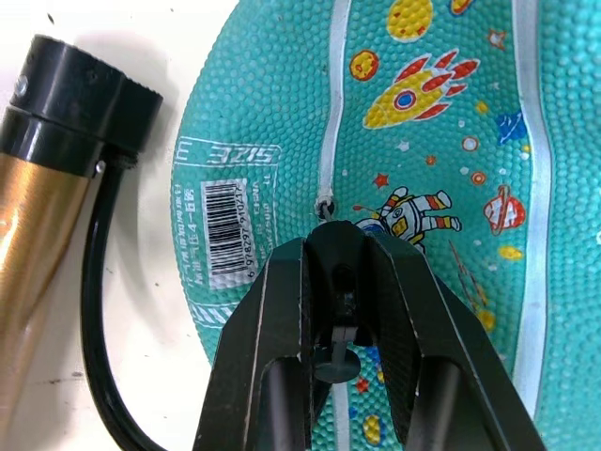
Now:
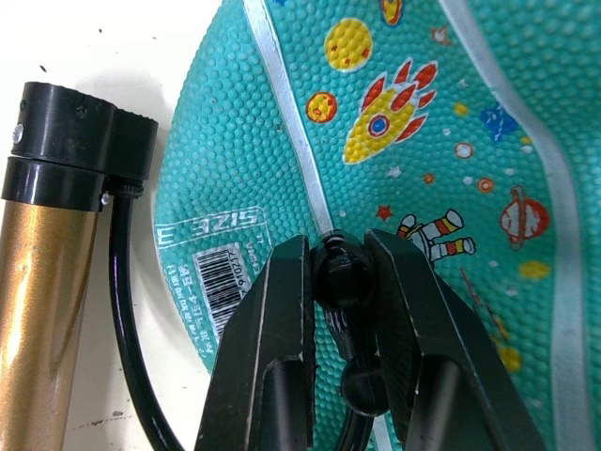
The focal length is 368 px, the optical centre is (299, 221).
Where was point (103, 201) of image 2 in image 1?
[98, 168]
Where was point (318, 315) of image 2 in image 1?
hidden
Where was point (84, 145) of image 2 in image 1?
[89, 110]
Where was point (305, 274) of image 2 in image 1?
on the gripper
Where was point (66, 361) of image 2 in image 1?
[35, 321]
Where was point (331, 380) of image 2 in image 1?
hidden
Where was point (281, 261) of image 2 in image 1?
on the gripper
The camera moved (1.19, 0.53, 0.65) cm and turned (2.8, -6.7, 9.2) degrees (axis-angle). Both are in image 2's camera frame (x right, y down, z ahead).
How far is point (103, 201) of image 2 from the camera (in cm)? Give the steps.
Match in image 1: (98, 168)
Lens distortion: small
Corrected for the turn = (98, 168) rotated by (-2.8, 6.7, -9.2) degrees = (147, 216)
Disparity in x = 147 - 103 = 44 px
Pixels from centre = 147 - 299 = -152 px
Depth = (focal length · move right - pixels from centre · move ahead) / disparity = (368 · 1.19 - (-152) · 0.65) / 44 = (437.92 - (-98.8)) / 44 = 536.72 / 44 = 12.2 cm
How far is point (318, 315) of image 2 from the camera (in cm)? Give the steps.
Match in image 1: hidden, so can't triangulate
Estimated depth ≈ 10.8 cm
